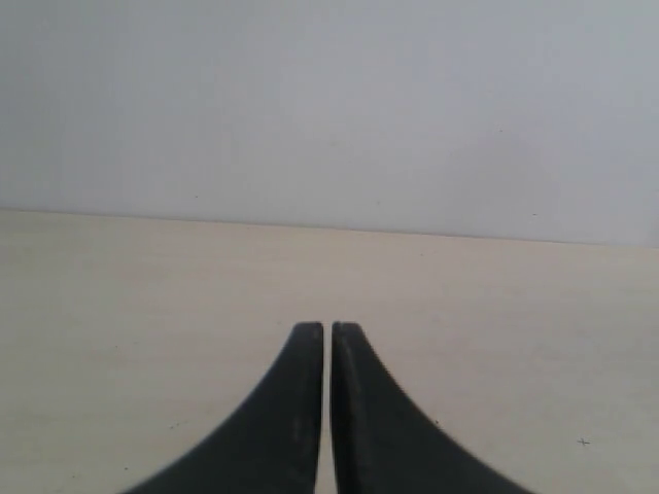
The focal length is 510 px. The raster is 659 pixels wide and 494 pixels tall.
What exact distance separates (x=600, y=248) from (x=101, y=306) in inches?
28.20

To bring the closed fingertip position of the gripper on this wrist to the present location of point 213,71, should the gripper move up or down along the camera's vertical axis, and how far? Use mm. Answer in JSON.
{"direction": "up", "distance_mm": 210}

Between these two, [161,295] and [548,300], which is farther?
[548,300]

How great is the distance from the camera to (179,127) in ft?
2.04

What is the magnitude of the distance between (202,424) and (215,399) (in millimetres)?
26

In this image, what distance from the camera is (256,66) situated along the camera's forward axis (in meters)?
0.60

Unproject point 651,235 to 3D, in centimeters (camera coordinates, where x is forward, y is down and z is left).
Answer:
(82.4, 1.8, -52.1)

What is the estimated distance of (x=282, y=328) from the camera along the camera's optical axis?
19.48 inches

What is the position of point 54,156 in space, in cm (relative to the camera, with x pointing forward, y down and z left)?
(61.7, -8.1, 33.0)

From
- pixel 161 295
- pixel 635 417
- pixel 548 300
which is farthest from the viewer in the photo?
pixel 548 300

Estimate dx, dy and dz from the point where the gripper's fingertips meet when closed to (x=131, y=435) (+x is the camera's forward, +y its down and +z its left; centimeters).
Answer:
(23.9, 11.6, 13.9)

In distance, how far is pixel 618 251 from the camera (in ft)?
2.61

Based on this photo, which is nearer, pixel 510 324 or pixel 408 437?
pixel 408 437

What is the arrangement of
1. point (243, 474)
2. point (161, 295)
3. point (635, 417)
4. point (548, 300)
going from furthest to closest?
point (548, 300) → point (161, 295) → point (635, 417) → point (243, 474)

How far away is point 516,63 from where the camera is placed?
0.65 m

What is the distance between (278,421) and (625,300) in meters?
0.69

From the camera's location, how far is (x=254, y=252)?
63.2 cm

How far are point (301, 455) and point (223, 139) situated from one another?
600 mm

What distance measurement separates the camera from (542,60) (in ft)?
2.14

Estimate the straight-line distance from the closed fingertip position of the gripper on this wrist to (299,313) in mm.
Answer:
408

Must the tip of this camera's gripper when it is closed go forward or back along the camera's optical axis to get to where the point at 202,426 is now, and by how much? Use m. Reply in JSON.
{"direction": "forward", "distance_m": 0.254}

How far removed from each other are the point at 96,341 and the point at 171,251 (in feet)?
0.58

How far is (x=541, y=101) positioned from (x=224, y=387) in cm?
54.2

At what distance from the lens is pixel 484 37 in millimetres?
625

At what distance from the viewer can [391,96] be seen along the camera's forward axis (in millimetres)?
643

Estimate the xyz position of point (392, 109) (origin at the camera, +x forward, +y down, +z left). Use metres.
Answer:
(0.652, -0.147, -0.084)

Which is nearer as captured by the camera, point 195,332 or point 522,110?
point 195,332
